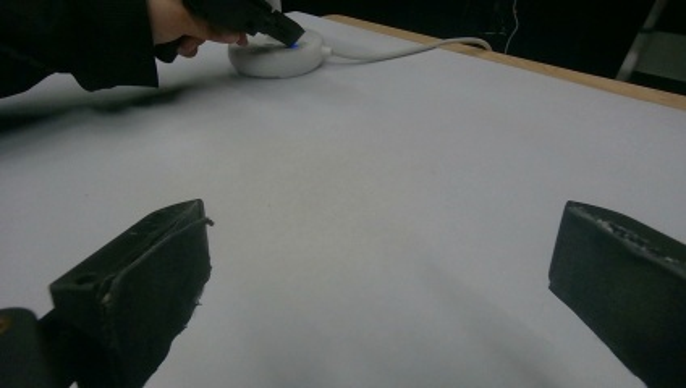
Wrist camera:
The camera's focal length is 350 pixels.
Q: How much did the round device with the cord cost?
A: I can't tell its price from the photo.
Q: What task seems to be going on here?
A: Handling a white corded device
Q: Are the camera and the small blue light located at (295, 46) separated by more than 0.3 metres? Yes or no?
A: yes
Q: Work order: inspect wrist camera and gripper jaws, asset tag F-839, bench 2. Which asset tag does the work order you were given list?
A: F-839
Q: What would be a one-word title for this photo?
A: Tabletop
